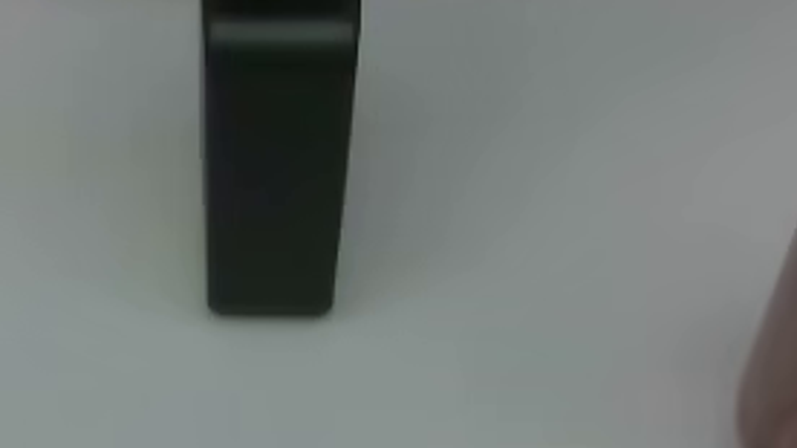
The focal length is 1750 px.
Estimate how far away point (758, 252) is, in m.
0.467
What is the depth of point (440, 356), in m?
0.444
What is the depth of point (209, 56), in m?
0.368
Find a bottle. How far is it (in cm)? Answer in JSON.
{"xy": [278, 114], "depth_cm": 38.1}
